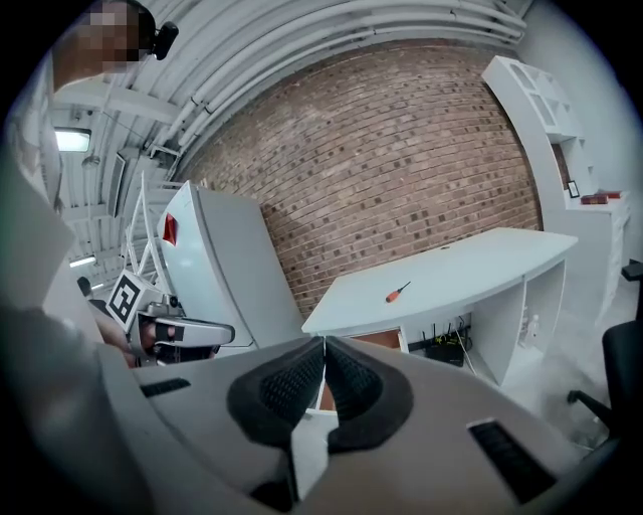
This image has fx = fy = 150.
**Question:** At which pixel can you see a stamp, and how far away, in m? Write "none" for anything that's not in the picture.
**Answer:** none

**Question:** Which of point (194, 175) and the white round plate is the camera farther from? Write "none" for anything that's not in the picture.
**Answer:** none

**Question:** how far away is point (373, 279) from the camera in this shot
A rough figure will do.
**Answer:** 0.78 m

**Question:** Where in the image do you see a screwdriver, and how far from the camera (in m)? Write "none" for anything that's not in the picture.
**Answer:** (397, 293), 0.50 m

